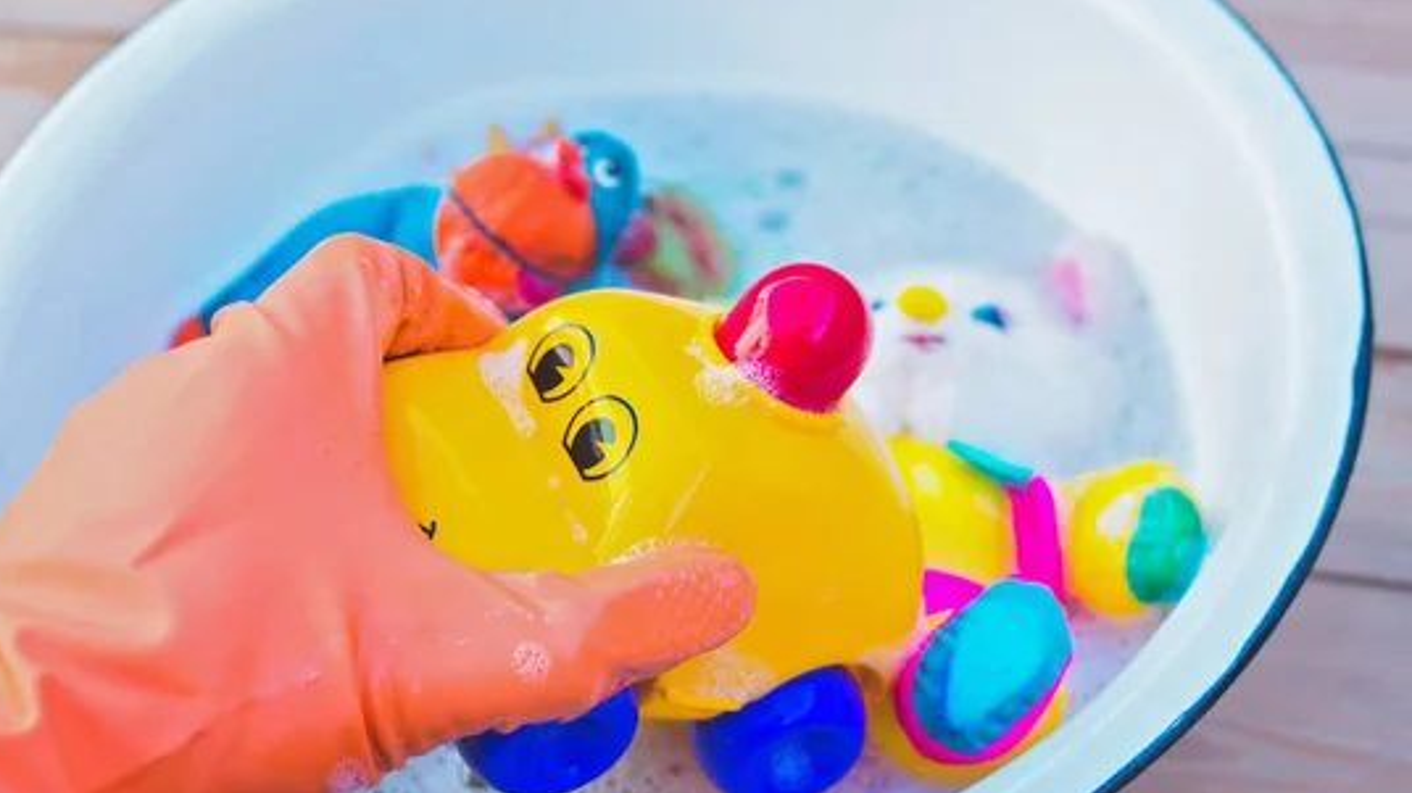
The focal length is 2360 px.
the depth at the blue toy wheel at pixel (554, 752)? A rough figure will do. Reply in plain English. Somewhere near 658 millimeters.
